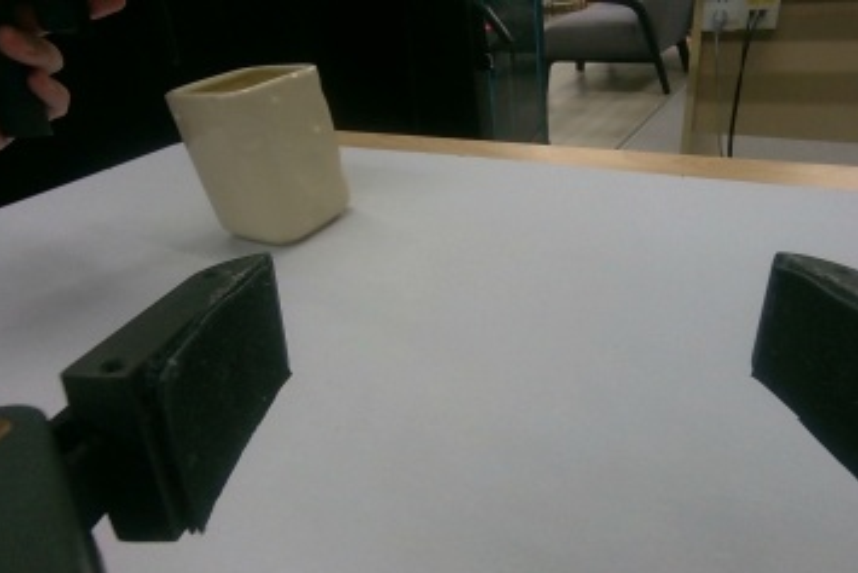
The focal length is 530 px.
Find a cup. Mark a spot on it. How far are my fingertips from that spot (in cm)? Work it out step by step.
Where the fingertips would meet: pixel (523, 320), depth ~ 11.2 cm
Cup: pixel (254, 122), depth ~ 32.8 cm
Ahead = object depth - fingertip depth = 32.8 - 11.2 = 21.6 cm
Right of the fingertips ~ -15.1 cm
Down from the fingertips ~ -11.2 cm
Total distance = sqrt(ahead**2 + right**2 + down**2) = sqrt(21.6**2 + (-15.1)**2 + (-11.2)**2) = 28.6 cm
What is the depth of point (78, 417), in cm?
6.0
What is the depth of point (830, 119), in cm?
135.2
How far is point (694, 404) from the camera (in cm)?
21.4
